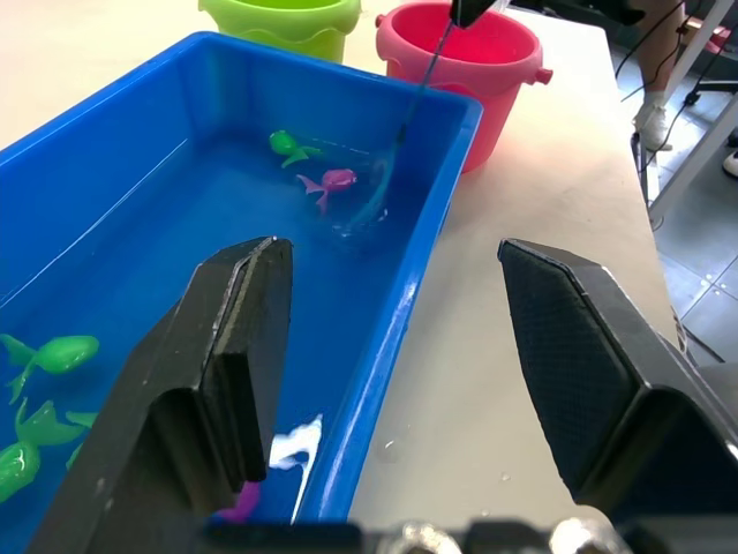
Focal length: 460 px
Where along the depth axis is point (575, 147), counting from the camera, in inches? 16.1 inches
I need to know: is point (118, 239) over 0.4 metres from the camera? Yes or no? no
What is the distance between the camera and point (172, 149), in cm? 29.1 centimetres
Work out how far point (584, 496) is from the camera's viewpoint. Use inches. 2.6 inches
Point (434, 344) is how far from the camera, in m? 0.237 metres
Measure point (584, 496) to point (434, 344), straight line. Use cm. 17.1 centimetres
